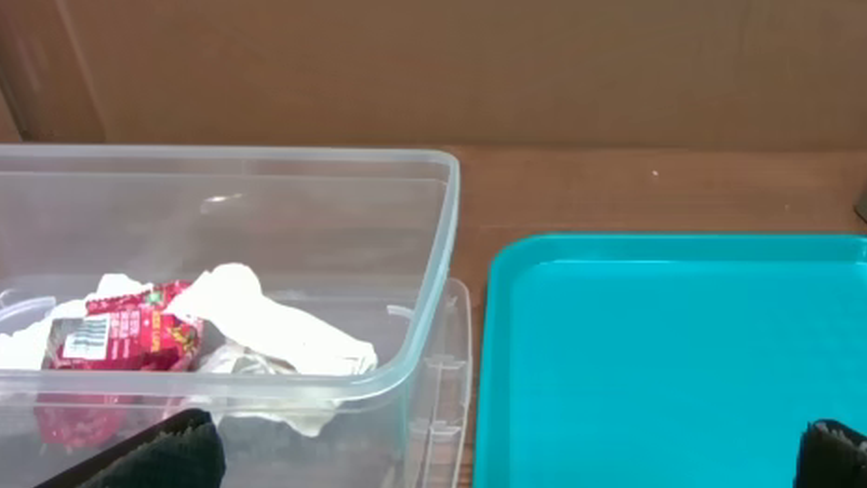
what sideways move puts the gripper in line with the teal plastic tray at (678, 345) (centimetres)? Digits only. Use signs: + is right.
Answer:
+10.0
In the direction the gripper is pointing, how far off is the teal plastic tray (centimetres)? Digits only.
Answer:
22.1
